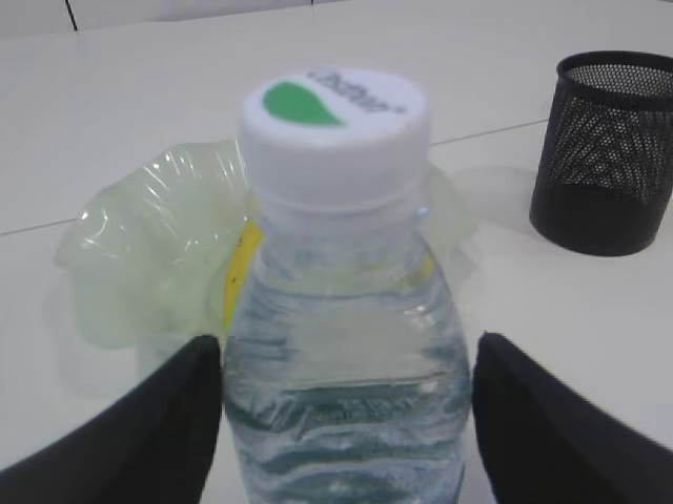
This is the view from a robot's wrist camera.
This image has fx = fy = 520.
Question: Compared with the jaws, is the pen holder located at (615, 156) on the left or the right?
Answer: Easy: right.

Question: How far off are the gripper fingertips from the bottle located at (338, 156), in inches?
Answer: I'd put it at 2.5 in.

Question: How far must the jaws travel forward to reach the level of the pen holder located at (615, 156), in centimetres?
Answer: Close to 19.0 cm.

